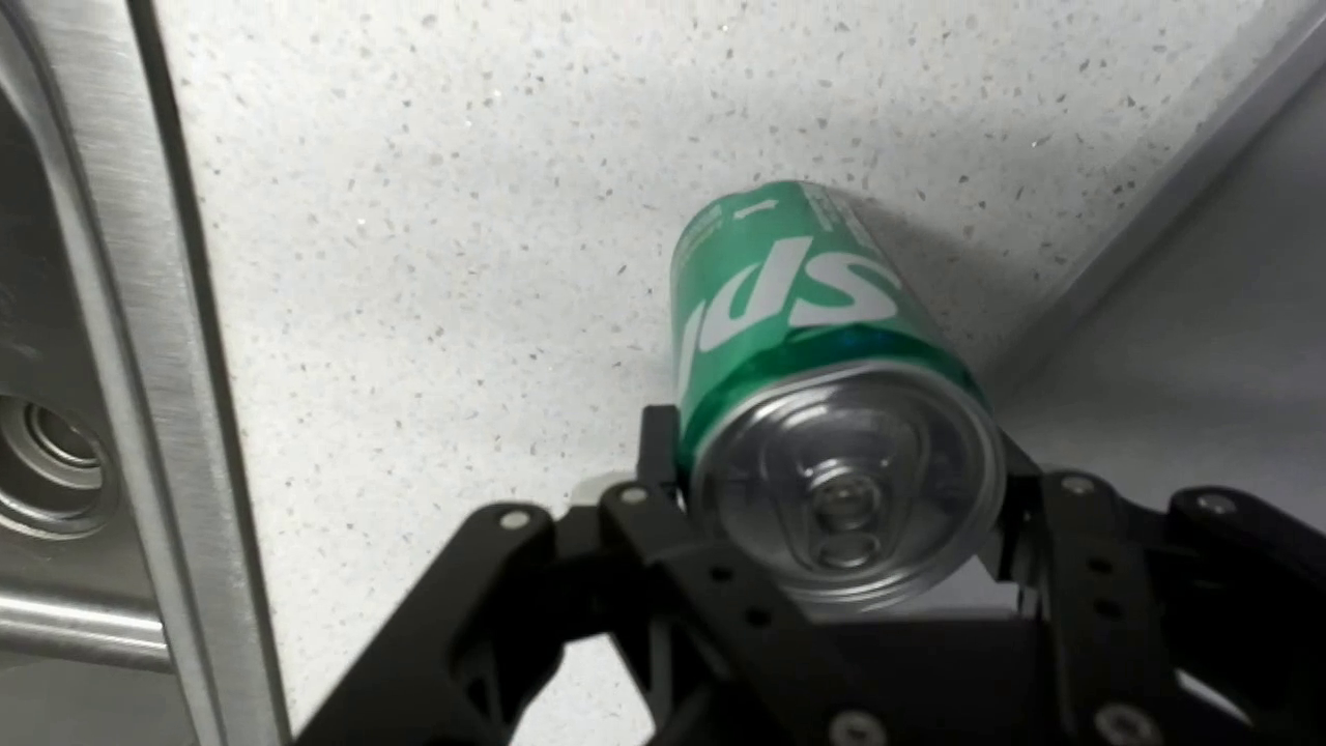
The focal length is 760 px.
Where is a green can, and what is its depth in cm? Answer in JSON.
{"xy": [840, 452], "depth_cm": 13.3}
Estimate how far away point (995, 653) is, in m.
0.089
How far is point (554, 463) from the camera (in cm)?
26.8
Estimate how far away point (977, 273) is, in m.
0.226
